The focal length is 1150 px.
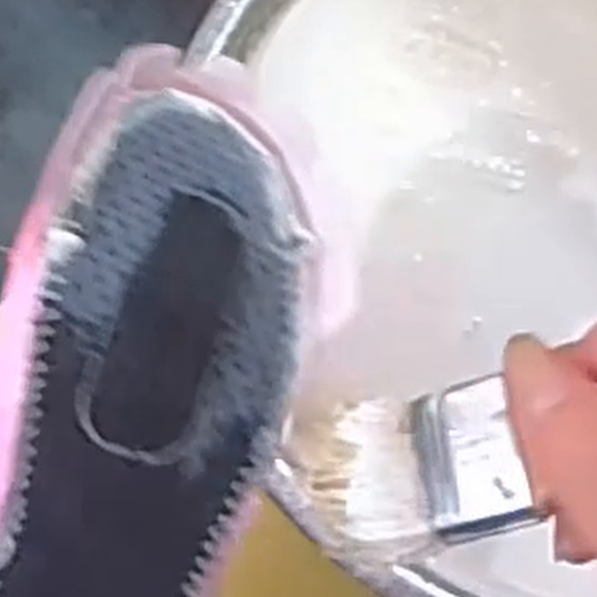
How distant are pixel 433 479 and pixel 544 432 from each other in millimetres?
39

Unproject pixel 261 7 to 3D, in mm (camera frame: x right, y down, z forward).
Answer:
(-15, -121, 471)

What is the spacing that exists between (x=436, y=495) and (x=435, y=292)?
170 millimetres

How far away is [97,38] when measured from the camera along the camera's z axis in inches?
24.24

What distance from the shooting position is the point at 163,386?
295 mm

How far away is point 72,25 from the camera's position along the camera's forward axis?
62.2 cm

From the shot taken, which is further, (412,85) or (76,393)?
(412,85)

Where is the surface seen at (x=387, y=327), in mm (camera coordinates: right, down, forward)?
(33, 10, 435)

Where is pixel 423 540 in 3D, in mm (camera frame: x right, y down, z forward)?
(29, 57, 284)

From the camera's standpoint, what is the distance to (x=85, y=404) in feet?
0.946

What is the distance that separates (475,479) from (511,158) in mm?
214

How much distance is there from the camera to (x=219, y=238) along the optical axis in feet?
1.017

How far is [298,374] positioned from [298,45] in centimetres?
20.8

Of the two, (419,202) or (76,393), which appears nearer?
(76,393)

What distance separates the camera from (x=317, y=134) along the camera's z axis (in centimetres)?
46.3

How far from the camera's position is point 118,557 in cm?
28.9

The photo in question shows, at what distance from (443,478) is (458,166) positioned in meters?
0.206

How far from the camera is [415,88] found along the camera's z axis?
0.474 metres

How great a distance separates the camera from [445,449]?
0.923 feet

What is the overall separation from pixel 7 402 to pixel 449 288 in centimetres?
20.6
